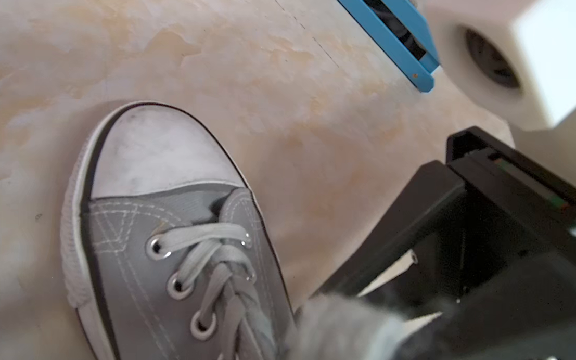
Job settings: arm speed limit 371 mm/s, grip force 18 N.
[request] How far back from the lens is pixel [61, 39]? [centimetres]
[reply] ~21.5 centimetres
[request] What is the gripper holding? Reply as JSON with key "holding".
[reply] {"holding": null}
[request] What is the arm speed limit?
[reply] 371 mm/s
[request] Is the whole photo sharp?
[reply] No, partly blurred
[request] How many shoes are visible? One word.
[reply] One
